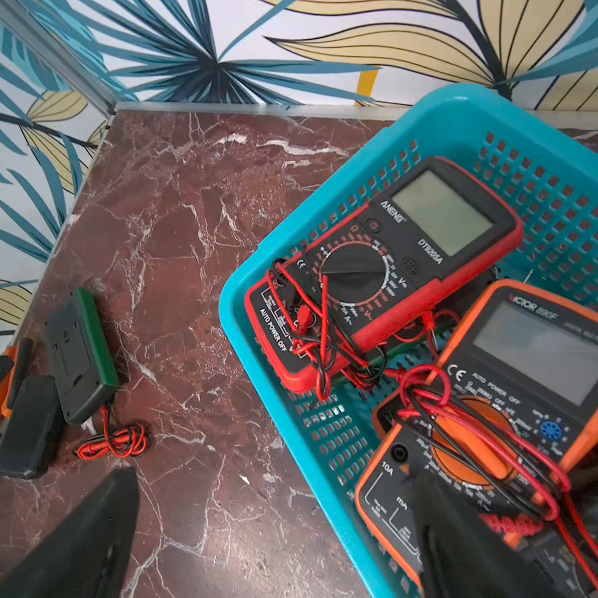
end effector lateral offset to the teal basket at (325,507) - Right 36 mm.
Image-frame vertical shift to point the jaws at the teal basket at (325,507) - Down.
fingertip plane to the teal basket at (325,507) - 77 mm.
